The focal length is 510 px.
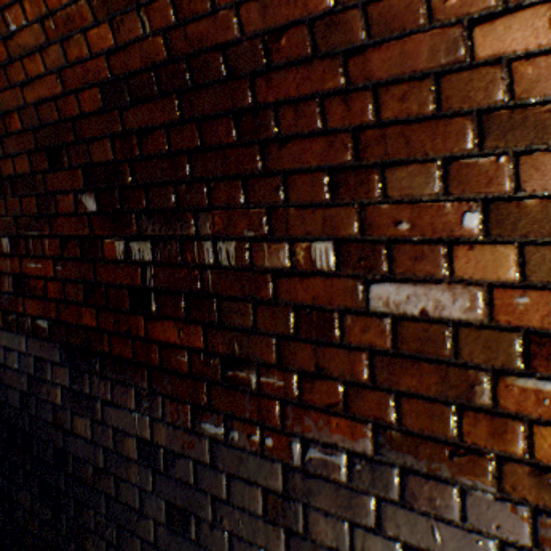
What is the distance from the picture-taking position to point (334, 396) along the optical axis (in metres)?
1.45

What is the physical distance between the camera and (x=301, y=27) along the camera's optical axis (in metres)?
1.23

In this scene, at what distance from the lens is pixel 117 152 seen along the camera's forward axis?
1.72 meters

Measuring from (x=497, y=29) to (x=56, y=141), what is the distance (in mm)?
1560

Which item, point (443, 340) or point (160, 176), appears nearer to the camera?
point (443, 340)

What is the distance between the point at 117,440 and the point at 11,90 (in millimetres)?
1481

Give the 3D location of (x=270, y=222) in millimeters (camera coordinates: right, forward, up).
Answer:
(-19, 1456, 154)

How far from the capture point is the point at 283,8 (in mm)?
1226

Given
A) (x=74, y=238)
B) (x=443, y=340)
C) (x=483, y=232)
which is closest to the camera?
(x=483, y=232)

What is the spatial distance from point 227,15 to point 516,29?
0.69 m

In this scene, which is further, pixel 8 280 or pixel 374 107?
pixel 8 280

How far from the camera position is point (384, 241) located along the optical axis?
130 cm

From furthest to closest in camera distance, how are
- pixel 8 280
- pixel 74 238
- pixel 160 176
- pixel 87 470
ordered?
pixel 8 280 > pixel 87 470 > pixel 74 238 > pixel 160 176

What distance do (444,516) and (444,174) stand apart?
0.79 meters

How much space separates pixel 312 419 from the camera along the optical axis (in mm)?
1504

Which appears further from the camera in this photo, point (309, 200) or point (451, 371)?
point (309, 200)

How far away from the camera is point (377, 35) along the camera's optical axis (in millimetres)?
1155

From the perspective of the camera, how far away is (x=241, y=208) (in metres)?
1.50

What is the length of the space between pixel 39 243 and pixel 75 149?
527mm

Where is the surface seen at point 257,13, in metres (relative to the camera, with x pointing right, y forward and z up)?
(-0.04, 1.26, 0.68)

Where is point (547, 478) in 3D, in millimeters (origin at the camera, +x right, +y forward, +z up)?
(539, 1215, -401)

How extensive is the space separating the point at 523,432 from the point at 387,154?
2.15 ft

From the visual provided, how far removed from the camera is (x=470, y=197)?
1170mm
